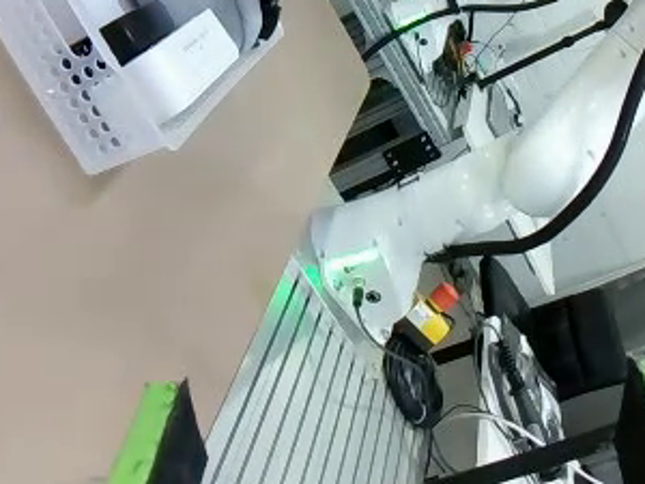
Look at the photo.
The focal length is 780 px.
real distance the spot at [256, 252] to the spot at [166, 160] - 0.124 meters
camera depth of the spot at [102, 164] - 0.507 meters
depth at the spot at [512, 196] - 0.976 meters
the spot at [256, 252] range from camera - 0.681 meters
the spot at [471, 84] depth value - 2.541 meters
